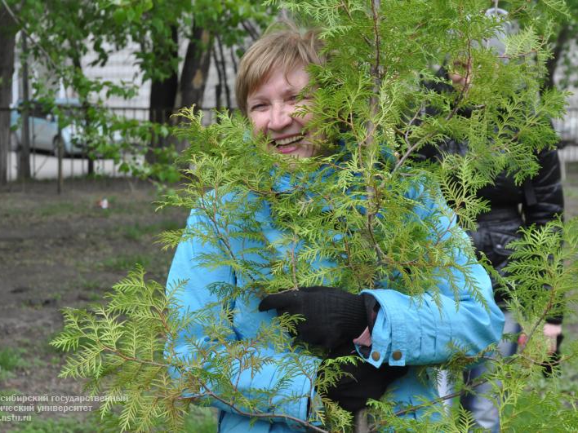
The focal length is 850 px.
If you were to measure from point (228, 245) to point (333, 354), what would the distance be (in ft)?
1.11

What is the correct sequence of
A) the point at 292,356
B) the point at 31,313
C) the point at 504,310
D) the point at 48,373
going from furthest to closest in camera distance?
the point at 31,313 → the point at 48,373 → the point at 504,310 → the point at 292,356

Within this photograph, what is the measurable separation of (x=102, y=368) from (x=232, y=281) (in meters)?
0.39

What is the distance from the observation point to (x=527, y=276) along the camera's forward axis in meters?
1.92

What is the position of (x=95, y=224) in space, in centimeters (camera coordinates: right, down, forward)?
(-275, 12, 1203)

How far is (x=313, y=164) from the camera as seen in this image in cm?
184

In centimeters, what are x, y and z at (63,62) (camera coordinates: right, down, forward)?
(-248, -170, 932)

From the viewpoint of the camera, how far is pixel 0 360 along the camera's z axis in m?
5.66

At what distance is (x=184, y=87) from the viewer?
15049 millimetres

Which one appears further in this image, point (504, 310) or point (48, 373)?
point (48, 373)

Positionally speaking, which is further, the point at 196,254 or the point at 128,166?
the point at 128,166

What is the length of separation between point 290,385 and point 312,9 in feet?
2.67

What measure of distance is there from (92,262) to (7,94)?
7.98 m

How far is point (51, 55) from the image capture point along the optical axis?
28.9 ft

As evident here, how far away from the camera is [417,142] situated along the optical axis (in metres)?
1.92

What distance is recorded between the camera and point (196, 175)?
6.13ft

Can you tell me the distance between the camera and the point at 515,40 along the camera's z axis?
6.59ft

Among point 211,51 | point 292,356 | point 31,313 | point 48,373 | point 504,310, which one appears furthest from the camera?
point 211,51

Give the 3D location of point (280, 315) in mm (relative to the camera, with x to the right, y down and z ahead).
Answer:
(-19, 217, 1850)

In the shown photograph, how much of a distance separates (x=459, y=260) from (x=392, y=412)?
1.19ft

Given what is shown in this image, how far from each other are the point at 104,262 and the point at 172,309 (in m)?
7.45

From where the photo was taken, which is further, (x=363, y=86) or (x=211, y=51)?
(x=211, y=51)

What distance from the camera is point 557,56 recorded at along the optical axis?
19.1 m
